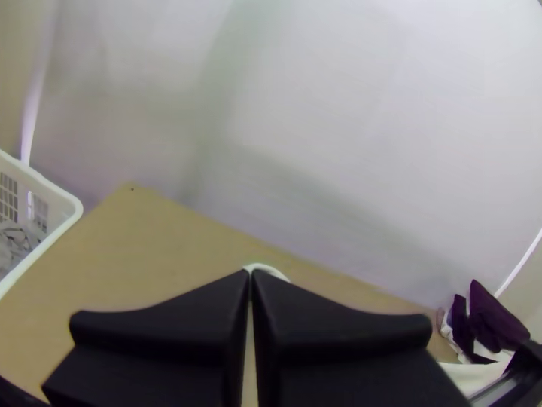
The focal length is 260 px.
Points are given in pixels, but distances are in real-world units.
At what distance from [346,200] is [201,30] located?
52.1cm

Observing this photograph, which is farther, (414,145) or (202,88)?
(414,145)

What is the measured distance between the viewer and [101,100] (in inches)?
19.49

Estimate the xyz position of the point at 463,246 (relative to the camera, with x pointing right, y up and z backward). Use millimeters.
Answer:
(667, -140, -707)

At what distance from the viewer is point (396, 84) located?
1.657 ft

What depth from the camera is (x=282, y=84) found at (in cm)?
51.4

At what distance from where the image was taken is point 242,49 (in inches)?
18.68

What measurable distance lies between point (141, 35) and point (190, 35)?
117 millimetres

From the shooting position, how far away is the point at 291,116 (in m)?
0.547

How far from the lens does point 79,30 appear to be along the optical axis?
39.8 cm

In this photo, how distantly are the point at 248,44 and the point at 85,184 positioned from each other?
0.562 meters

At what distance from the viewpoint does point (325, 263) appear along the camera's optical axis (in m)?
0.711

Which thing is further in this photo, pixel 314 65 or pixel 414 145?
pixel 414 145

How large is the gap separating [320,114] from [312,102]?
32 mm

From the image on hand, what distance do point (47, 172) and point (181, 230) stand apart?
52.2 cm

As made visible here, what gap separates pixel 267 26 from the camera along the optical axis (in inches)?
17.77

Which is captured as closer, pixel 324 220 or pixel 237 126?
pixel 237 126

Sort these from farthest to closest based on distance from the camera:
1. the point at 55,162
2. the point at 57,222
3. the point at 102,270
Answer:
the point at 55,162 → the point at 57,222 → the point at 102,270

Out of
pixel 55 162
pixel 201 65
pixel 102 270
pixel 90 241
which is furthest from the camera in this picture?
pixel 55 162

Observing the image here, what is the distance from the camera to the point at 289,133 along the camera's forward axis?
0.564m

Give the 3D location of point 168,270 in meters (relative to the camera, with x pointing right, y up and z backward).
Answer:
(-0.161, -0.106, -0.380)

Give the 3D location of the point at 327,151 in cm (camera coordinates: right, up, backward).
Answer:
(13.0, 12.0, -58.1)

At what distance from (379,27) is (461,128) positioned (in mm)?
340
